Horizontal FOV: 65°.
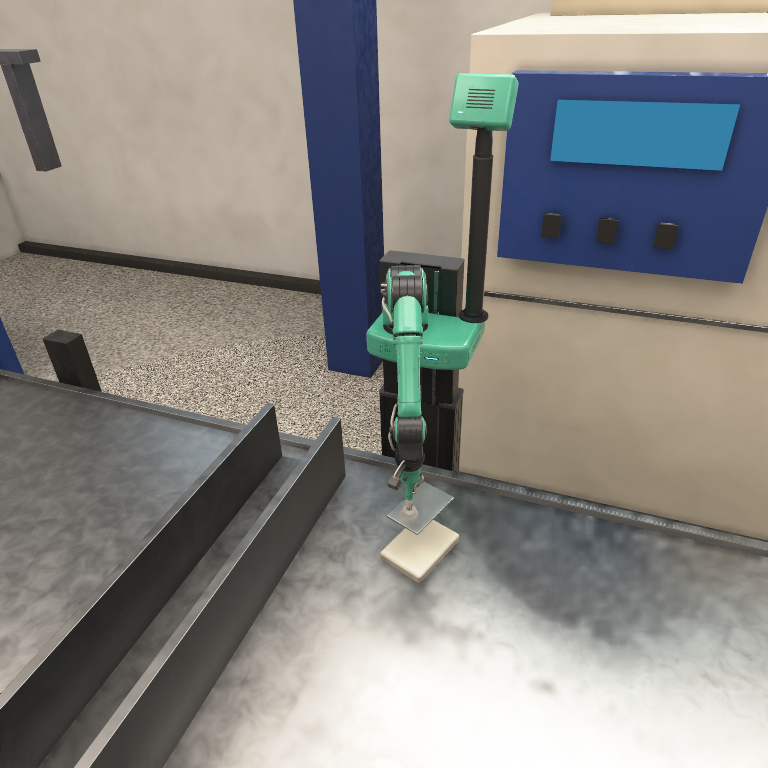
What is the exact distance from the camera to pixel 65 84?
189.77 inches

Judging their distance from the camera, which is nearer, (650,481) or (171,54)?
(650,481)

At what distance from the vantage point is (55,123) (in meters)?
5.06

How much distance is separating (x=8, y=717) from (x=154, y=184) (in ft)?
15.55

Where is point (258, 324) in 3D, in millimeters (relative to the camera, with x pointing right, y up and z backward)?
(-939, 445, -4493)

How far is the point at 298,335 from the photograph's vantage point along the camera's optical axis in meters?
4.33

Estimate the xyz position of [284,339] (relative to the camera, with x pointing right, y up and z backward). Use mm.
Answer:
(-710, 318, -4290)

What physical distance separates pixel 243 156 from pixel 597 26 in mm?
3172

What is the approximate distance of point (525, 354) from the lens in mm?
2440

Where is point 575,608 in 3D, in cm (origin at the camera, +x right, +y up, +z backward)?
(45.2, -53.0, -141.9)

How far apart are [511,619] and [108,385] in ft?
10.67

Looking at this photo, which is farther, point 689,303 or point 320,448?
point 689,303

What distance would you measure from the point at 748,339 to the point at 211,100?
3969mm

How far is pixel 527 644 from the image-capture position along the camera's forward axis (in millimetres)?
1345

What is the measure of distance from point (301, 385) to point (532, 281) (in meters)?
1.91

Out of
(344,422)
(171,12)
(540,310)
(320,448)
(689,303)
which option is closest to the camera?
(320,448)

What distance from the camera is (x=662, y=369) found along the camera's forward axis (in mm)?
2266

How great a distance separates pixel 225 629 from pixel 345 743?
337mm

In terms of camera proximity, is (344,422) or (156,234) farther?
(156,234)

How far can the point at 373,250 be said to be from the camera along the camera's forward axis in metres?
3.49

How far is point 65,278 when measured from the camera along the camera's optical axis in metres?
5.33

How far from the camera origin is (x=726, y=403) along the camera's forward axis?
224.7 centimetres

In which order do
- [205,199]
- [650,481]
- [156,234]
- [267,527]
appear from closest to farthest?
[267,527]
[650,481]
[205,199]
[156,234]
